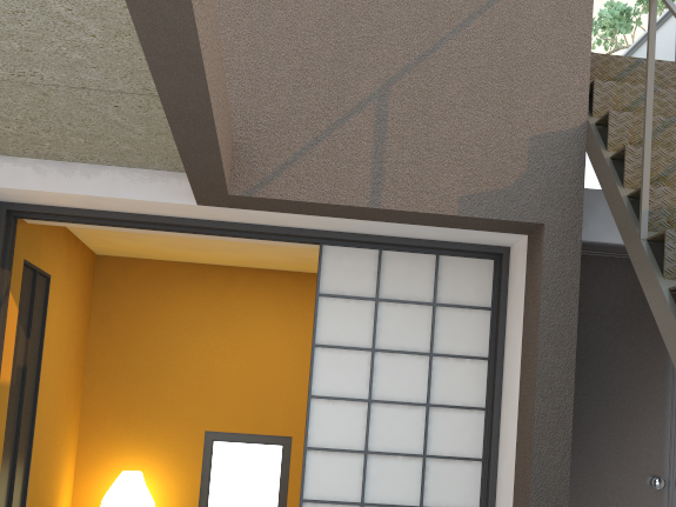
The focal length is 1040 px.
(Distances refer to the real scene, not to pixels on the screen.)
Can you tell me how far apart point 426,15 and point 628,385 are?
2015 millimetres

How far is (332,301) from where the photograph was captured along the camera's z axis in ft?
17.5

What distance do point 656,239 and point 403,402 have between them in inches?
72.6

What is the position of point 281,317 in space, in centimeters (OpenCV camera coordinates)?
(-43, 49, 800)

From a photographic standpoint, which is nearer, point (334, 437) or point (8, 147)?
point (8, 147)

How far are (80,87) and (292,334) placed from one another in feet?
14.7

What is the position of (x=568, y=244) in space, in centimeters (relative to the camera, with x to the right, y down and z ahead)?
(104, -4, 465)

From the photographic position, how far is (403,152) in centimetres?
466

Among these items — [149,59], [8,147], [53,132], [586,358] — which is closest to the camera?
[149,59]

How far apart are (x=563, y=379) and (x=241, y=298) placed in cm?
386

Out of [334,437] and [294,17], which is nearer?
[294,17]

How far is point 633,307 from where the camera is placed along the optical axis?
5057mm

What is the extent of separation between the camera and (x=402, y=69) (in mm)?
4716

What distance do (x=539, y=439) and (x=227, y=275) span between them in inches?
156

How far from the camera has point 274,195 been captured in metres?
4.59

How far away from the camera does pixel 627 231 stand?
13.3 ft

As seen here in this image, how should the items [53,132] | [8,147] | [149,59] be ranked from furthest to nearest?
1. [8,147]
2. [53,132]
3. [149,59]

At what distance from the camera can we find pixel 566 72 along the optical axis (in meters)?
4.77

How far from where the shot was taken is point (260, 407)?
25.9ft

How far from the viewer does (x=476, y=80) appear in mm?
4734

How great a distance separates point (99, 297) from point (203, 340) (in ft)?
2.78

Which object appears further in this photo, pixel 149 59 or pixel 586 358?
pixel 586 358

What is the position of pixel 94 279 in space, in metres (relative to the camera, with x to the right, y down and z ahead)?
(-1.83, 0.20, 7.94)
